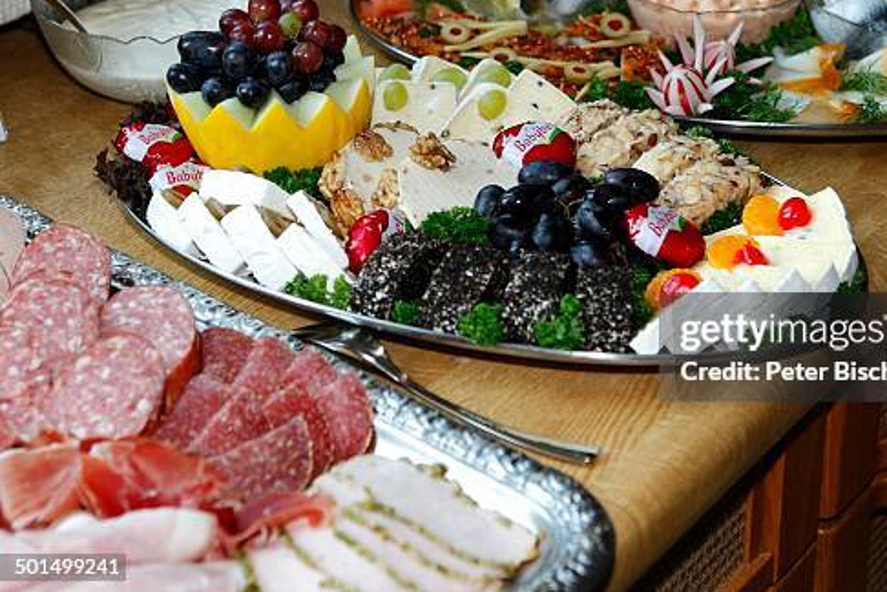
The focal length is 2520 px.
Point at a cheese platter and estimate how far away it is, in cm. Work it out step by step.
Position in the image: (469, 207)
Edge pixels: (103, 158), (858, 262)
Size in the image = sqrt((858 - 103)**2 + (262 - 158)**2) = 762 px
Actual size ~ 41.3 cm
Depth = focal length * actual size / size in the image = 2520 * 41.3 / 762 = 136.6 cm
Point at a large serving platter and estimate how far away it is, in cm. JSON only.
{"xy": [831, 128], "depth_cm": 151.1}
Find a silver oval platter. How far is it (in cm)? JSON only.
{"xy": [814, 11], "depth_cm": 164.4}
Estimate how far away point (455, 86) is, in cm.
149.5
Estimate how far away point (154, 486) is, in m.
1.153
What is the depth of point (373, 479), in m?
1.171
